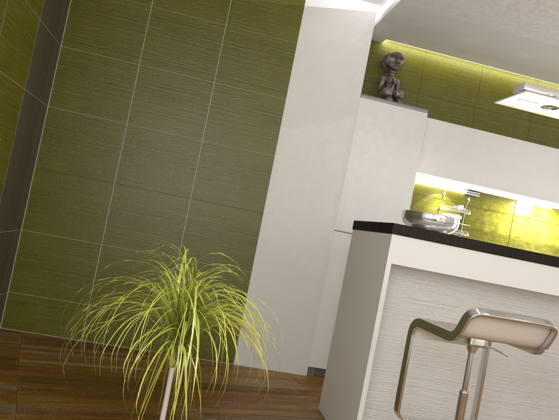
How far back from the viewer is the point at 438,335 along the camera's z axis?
7.28 feet

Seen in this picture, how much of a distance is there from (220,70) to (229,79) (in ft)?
0.29

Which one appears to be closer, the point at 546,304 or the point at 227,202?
the point at 546,304

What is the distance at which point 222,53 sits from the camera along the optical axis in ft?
12.8

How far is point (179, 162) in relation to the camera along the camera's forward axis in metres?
3.85

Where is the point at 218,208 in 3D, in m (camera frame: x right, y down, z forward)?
(-0.43, -0.01, 3.90)

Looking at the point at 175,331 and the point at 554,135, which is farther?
the point at 554,135

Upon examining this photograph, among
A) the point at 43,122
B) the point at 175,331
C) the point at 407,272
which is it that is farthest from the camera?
the point at 43,122

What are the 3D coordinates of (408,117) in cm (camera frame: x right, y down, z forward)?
(96, -69, 413)

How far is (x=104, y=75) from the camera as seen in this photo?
377 cm

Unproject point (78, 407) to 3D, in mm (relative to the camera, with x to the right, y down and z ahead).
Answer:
(-939, 920, 2600)

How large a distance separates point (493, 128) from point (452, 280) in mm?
2271

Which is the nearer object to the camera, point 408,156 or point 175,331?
point 175,331

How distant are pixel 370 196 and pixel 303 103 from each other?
83 cm

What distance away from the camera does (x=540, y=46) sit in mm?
4043

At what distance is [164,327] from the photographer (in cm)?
157

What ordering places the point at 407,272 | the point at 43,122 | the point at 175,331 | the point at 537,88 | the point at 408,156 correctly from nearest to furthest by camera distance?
the point at 175,331 → the point at 407,272 → the point at 537,88 → the point at 43,122 → the point at 408,156

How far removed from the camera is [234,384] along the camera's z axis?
11.3 feet

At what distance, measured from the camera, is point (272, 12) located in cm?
396

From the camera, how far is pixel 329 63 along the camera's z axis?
159 inches

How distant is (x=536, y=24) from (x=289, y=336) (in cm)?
271

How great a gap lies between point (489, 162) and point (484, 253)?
1.82m

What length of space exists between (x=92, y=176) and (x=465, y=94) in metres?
3.09
